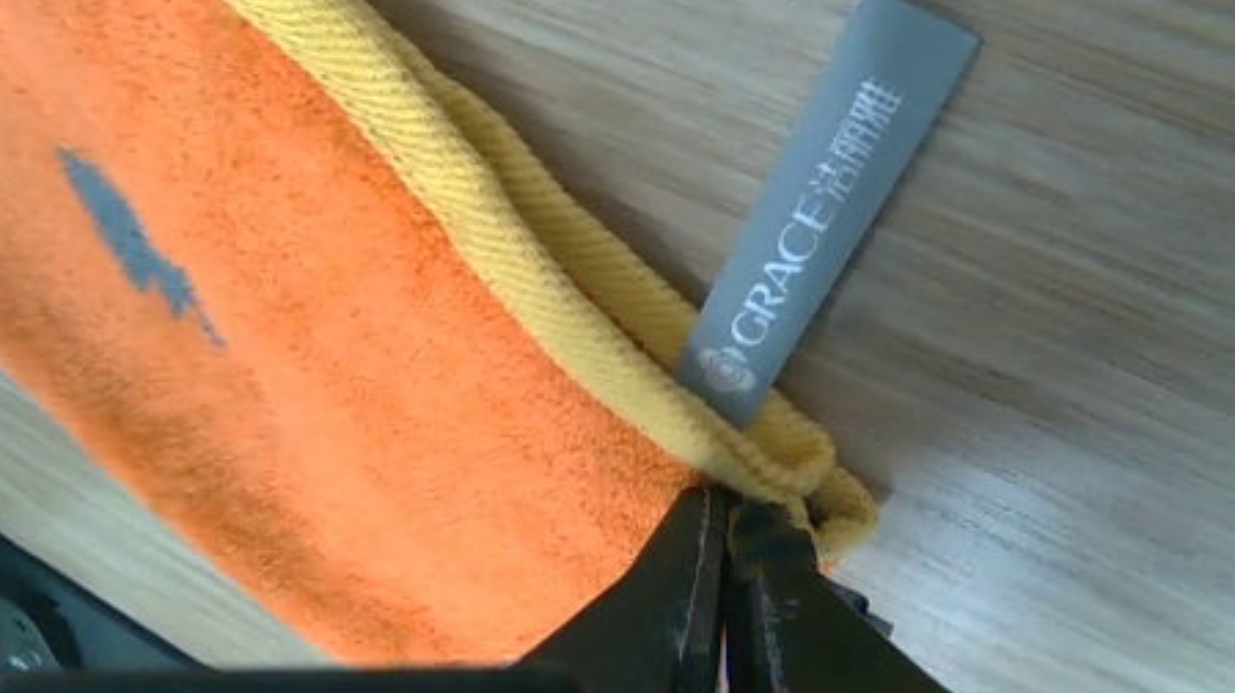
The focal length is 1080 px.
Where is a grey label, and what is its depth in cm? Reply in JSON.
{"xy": [898, 61], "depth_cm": 10.4}
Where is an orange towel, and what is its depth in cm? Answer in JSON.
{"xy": [251, 243], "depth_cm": 15.7}
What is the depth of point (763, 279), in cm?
12.5
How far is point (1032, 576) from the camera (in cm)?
13.9
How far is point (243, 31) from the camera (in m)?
0.14
